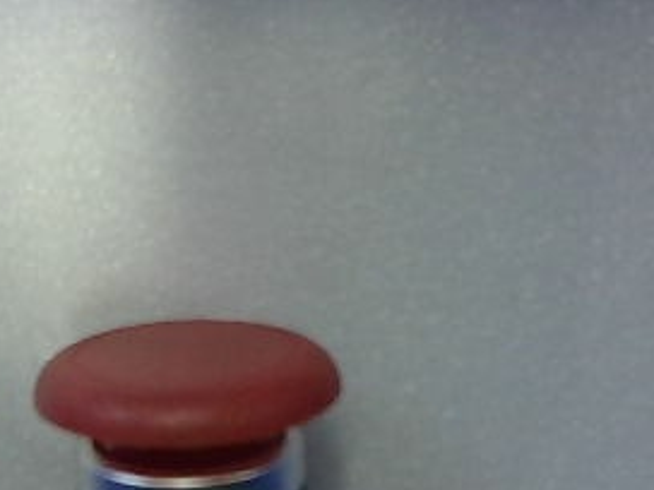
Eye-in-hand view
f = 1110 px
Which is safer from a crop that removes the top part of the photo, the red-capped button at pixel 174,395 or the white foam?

The red-capped button

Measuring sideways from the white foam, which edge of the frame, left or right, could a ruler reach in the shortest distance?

Right

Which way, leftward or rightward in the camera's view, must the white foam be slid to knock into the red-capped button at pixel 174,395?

Leftward

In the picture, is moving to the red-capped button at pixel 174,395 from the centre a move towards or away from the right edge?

Away from

